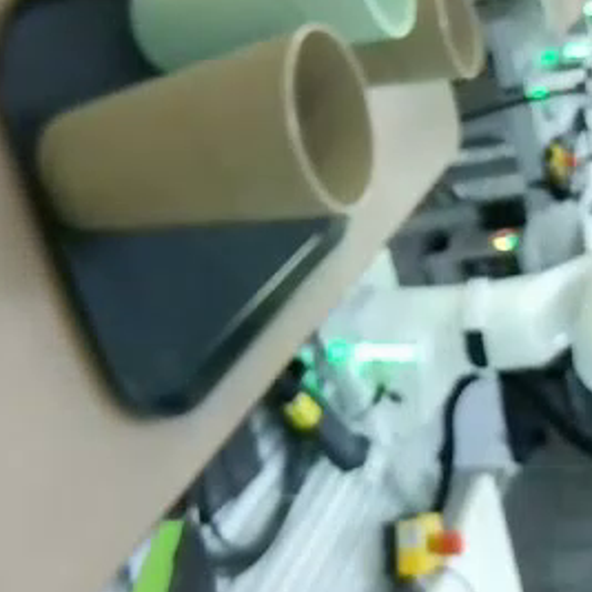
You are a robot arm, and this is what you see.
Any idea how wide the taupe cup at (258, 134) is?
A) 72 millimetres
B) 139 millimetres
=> A
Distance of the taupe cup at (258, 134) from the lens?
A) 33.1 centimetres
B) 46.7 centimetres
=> A
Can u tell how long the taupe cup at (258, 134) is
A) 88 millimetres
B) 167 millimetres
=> B
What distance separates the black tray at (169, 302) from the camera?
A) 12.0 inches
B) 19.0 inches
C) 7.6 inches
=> B
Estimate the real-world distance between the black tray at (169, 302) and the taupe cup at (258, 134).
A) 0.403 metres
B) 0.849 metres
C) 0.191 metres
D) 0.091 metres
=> C
